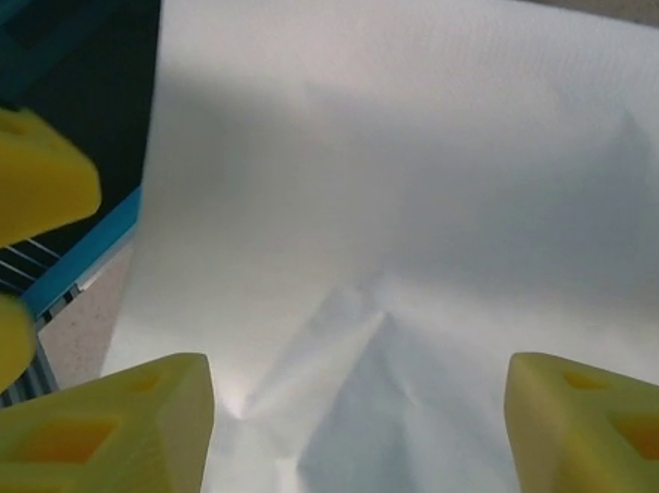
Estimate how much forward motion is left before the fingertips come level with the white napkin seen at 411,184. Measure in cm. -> 9.8 cm
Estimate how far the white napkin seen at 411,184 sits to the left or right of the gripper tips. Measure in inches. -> 0.7 in right
